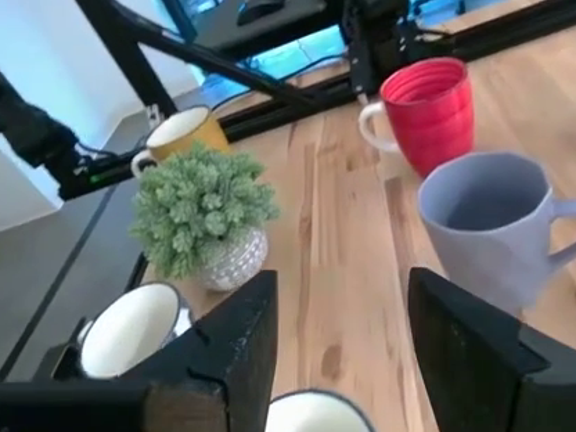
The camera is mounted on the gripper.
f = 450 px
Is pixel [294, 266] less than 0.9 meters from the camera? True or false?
true

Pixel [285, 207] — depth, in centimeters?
55.8

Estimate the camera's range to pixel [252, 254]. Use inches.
18.2

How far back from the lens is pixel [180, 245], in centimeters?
41.1

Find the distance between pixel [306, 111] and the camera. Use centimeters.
72.0

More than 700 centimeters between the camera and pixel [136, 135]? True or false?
false

